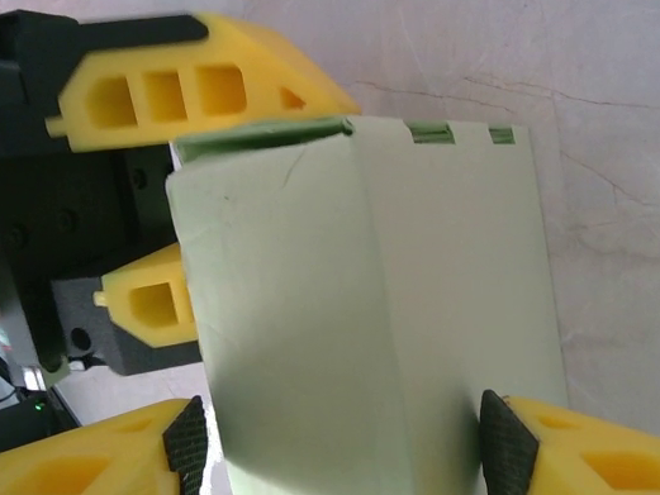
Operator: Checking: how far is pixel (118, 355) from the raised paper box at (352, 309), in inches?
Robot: ~3 inches
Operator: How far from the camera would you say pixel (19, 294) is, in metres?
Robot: ~0.12 metres
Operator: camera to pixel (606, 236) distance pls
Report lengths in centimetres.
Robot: ~14 centimetres
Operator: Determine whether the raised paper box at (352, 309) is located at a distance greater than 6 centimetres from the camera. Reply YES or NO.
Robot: YES
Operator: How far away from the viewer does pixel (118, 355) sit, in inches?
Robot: ~5 inches
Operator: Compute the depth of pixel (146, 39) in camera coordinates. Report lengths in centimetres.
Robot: ~10 centimetres
